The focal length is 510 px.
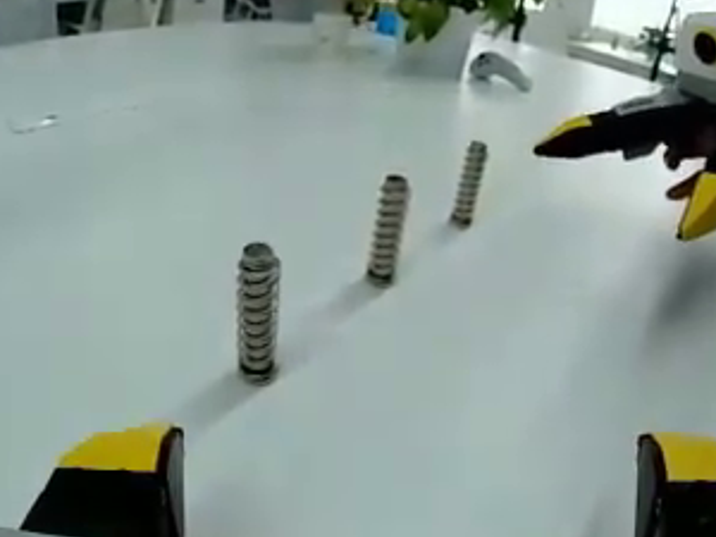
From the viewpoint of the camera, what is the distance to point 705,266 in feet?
1.068

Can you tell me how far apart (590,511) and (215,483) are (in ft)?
0.428

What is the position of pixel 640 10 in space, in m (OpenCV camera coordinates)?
(2.722, -2.469, 3.871)

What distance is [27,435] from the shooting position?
0.152m

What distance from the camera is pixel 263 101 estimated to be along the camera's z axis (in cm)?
55.6

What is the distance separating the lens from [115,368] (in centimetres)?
19.1

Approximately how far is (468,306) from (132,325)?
167 mm

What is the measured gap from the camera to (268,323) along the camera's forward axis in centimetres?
18.6

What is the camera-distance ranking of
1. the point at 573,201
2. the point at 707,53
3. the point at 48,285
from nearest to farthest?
the point at 48,285, the point at 707,53, the point at 573,201

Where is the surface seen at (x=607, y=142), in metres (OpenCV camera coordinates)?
(0.167, -0.083, 0.301)

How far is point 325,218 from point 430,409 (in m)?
0.164

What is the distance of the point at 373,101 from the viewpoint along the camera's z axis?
61.0cm

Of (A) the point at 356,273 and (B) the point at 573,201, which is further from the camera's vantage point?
(B) the point at 573,201

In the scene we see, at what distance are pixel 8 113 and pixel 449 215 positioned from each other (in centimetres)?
47.5

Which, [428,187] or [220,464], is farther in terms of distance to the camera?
[428,187]

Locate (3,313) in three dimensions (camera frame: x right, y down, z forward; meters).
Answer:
(-0.173, 0.028, 0.201)

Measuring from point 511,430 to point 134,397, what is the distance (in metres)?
0.148

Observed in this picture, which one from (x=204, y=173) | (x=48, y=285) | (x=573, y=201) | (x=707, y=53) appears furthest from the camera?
(x=573, y=201)

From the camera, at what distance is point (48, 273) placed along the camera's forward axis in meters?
0.234

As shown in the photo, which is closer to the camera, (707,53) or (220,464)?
(220,464)

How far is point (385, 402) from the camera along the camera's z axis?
7.79 inches

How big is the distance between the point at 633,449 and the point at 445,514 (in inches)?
3.45

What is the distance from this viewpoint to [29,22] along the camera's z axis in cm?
89.4
